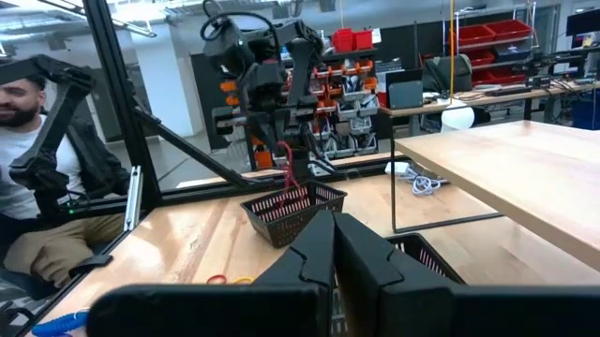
Pixel column 126, row 104 — depth?
Along the camera's viewing axis, pixel column 126, row 104 is 0.65 m out.

Work out how far pixel column 162, row 77 is from the camera's viewpoint.
The scene depth at pixel column 162, row 77 is 4.06 m.

What depth would a depth sensor at the camera report for pixel column 534, row 180?
The distance from the camera to pixel column 534, row 180 is 0.23 m.

Identify whichever of pixel column 463, row 142 and pixel column 54, row 22 lies farther from the camera.
Of the pair pixel column 463, row 142 and pixel column 54, row 22, the one farther out is pixel column 54, row 22.

Camera distance of pixel column 184, row 69?
In this image, the depth of pixel column 184, row 69 is roughly 4.05 m.

Let me know the depth of pixel column 356, row 125.
Seen from the camera, pixel column 356, row 125 lies at a depth of 2.22 m.

Give an estimate of the distance between pixel column 54, row 22 and pixel column 184, row 69.
The direct distance between pixel column 54, row 22 and pixel column 184, row 69 works out to 1.47 m.

